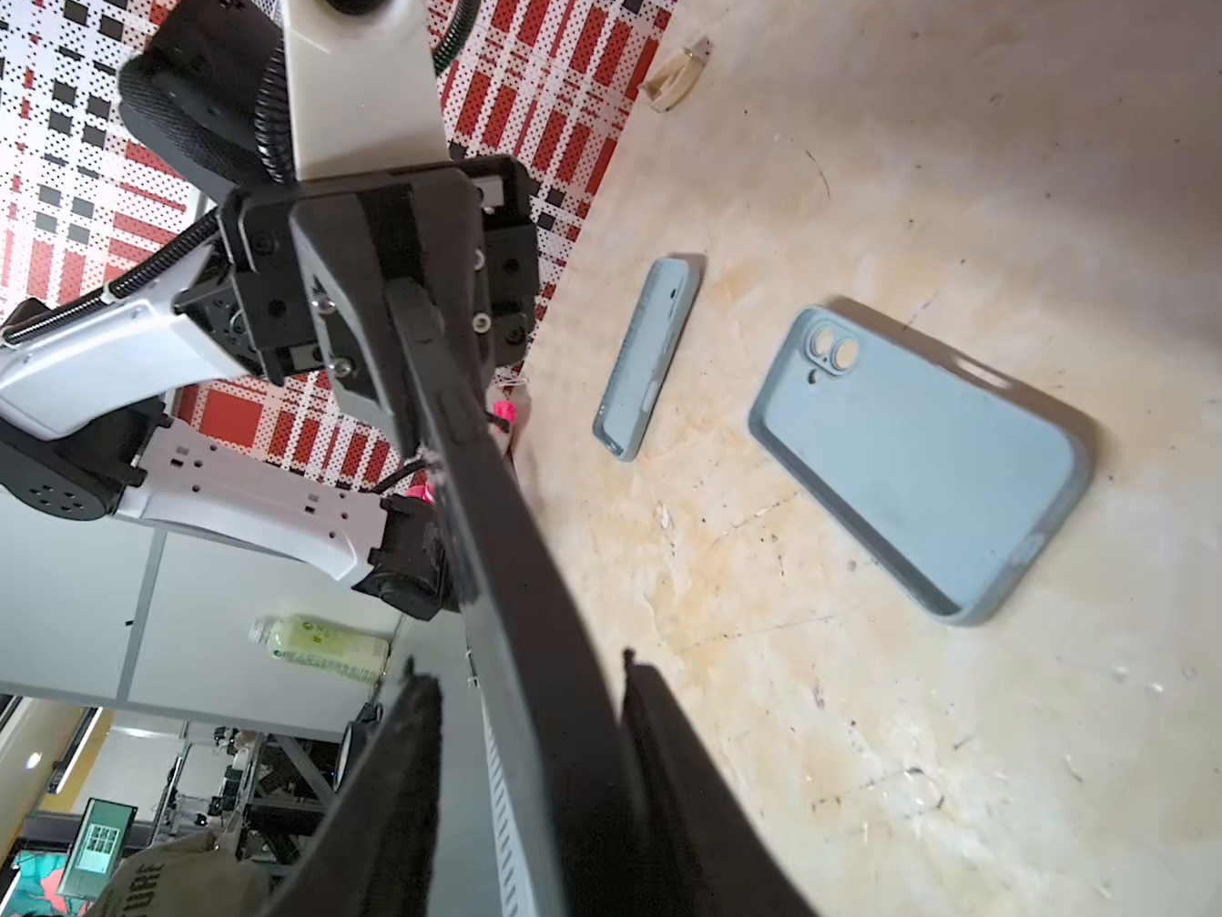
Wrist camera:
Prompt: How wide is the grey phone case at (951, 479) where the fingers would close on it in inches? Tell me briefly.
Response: Best guess: 3.2 inches.

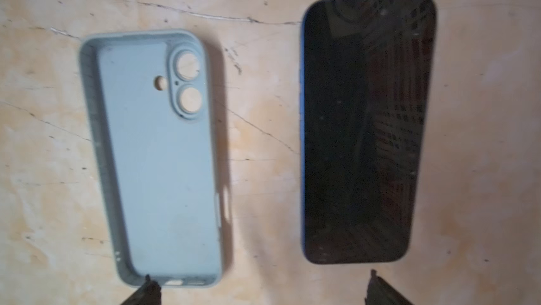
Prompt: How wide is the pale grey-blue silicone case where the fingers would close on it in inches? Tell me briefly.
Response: Best guess: 3.0 inches.

